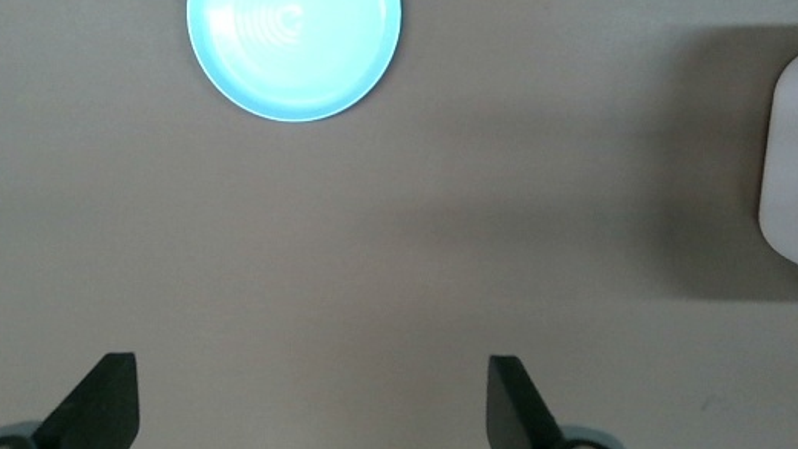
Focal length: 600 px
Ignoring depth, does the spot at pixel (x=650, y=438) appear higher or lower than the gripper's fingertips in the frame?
lower
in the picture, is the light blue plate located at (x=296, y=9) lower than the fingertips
no
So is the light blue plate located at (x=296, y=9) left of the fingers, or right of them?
left
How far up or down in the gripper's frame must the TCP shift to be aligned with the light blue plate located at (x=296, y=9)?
up: 16.6 centimetres
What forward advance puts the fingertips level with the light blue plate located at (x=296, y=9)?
about 37.5 centimetres
